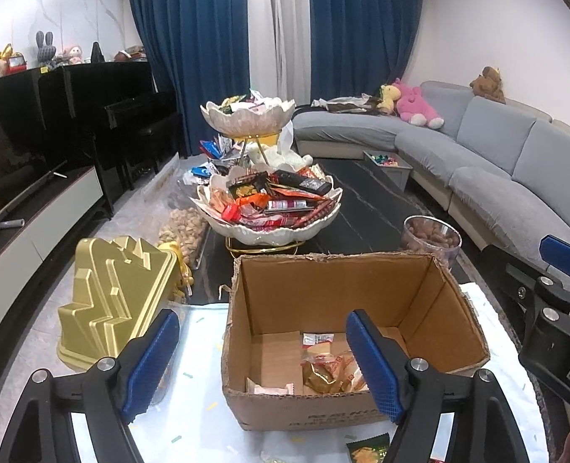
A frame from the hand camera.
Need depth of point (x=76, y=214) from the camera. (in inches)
41.8
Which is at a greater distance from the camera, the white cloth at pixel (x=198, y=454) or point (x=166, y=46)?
point (x=166, y=46)
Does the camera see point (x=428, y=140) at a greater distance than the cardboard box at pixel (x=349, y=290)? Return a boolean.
true
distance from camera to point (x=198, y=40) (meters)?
1.783
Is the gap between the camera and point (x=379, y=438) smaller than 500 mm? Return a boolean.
true
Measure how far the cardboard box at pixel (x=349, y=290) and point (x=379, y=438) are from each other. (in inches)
7.5
